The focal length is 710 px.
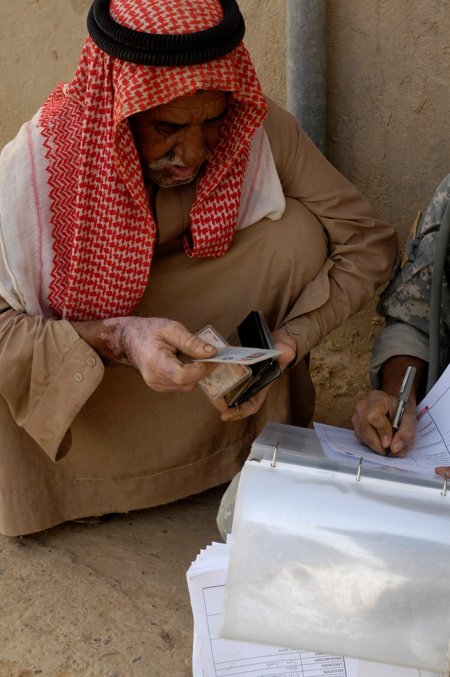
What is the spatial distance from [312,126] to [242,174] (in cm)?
82

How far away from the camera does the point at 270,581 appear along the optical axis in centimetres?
127

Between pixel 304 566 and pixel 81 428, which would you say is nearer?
pixel 304 566

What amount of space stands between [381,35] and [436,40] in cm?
21

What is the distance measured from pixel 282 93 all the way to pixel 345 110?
30cm

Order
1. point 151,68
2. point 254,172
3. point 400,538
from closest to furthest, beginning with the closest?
1. point 400,538
2. point 151,68
3. point 254,172

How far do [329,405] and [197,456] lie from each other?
3.12ft

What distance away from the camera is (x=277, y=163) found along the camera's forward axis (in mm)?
2244

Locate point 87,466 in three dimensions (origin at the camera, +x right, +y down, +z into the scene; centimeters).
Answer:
(-44, 41, 226)

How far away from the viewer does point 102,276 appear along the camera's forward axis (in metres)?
2.01

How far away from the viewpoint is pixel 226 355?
168 cm

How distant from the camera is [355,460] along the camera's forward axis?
1.62 m

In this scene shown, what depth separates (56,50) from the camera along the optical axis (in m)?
3.36

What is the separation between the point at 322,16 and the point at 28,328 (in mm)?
1666

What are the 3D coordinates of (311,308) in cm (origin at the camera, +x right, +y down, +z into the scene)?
(27, -9, 221)

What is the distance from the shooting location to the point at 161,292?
7.22 feet

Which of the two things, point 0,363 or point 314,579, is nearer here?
point 314,579

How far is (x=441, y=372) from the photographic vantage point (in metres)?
2.05

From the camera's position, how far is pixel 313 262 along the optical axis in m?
2.26

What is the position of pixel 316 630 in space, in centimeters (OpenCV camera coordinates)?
(16, 52, 126)

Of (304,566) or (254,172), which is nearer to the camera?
(304,566)

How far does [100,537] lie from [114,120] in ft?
4.15

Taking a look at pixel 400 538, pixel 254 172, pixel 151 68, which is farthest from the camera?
pixel 254 172
